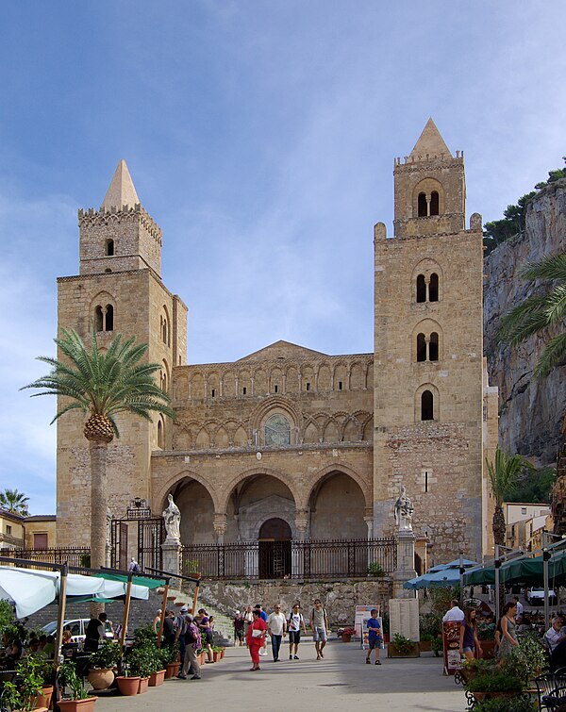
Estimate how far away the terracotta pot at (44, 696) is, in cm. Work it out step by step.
Edge pixels: (45, 685), (42, 708)
Physical size ≈ 28.5 cm
Size in the image = √((45 − 42)² + (708 − 685)²) = 23 px
Focal length ≈ 1050 px
Distance from the camera = focal length × physical size / size in the image = 1050 × 28.5 / 23 = 1301.1 cm
